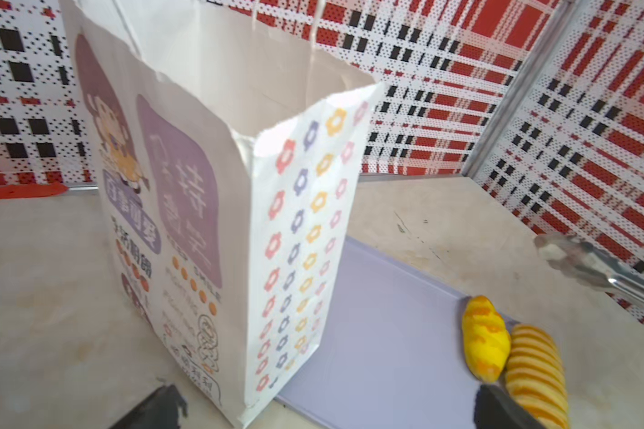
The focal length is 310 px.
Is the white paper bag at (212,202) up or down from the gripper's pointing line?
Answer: up
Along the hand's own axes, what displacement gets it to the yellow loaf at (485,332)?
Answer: 21.4 centimeters right, then 21.0 centimeters down, then 24.2 centimeters forward
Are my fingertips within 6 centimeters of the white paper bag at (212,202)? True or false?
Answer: false
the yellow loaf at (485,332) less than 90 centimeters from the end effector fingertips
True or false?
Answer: true
